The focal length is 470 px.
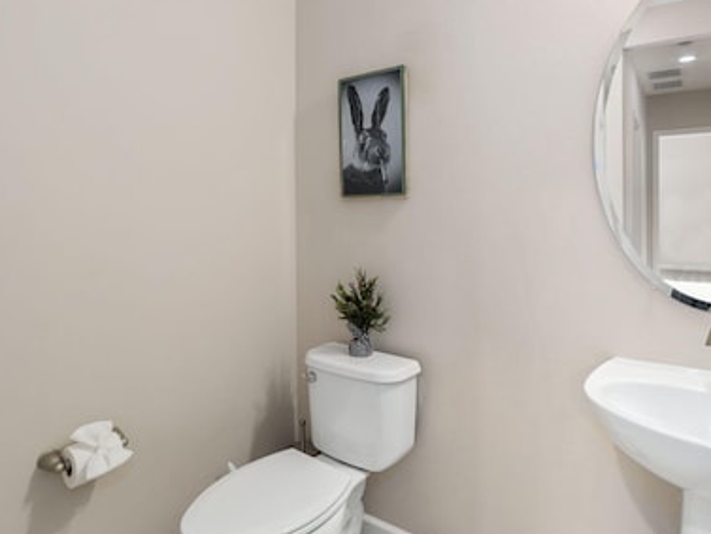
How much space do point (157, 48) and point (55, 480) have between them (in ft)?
4.00

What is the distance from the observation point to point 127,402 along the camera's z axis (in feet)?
4.73

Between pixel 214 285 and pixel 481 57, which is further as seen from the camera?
pixel 214 285

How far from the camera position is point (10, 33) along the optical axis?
113 centimetres

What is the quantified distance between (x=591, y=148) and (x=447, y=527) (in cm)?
126

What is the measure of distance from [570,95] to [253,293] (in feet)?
4.06

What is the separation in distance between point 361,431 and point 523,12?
1343 millimetres

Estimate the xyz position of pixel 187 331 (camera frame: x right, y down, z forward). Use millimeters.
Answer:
(-532, 196, 1572)

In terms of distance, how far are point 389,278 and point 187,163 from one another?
763 millimetres

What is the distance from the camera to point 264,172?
5.80 ft

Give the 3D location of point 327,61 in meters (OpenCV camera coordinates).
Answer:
(-0.10, -0.78, 1.73)

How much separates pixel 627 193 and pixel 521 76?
17.3 inches

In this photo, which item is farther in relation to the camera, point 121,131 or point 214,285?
point 214,285

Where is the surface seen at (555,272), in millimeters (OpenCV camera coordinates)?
(559, 11, 1295)

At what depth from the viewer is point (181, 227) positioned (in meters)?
1.53

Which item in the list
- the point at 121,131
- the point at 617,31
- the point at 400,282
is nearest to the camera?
the point at 617,31

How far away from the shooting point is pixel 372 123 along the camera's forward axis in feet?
5.30

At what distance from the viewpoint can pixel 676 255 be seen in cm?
113

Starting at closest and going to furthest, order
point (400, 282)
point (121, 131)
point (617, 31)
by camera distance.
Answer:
point (617, 31)
point (121, 131)
point (400, 282)

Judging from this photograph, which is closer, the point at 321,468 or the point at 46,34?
the point at 46,34

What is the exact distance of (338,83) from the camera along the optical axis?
170 cm

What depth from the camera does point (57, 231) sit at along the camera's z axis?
4.13 feet

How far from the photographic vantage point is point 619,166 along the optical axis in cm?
118
